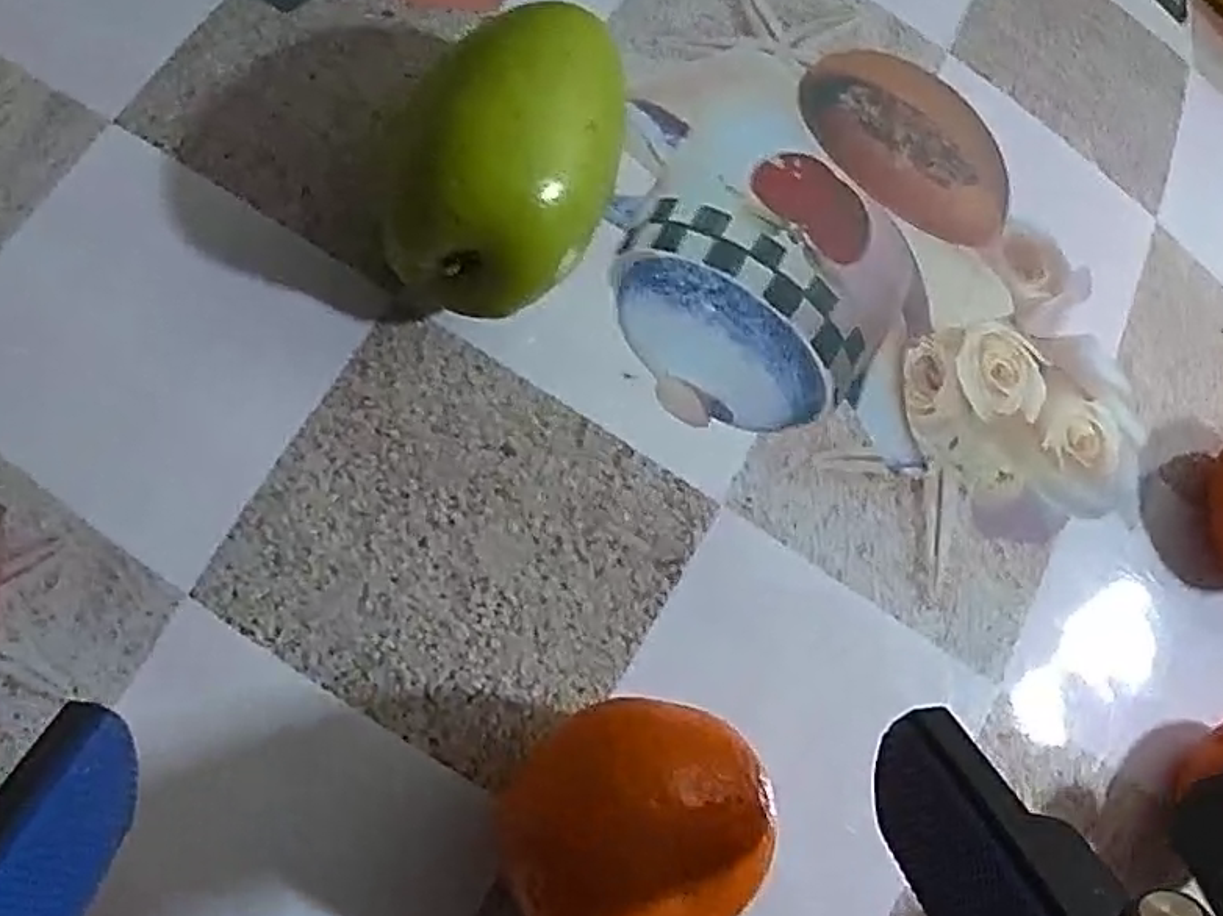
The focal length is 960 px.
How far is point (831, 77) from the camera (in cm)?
18.8
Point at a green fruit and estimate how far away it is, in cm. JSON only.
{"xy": [513, 128], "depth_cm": 13.9}
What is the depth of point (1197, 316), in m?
0.19
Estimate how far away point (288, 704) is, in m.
0.15
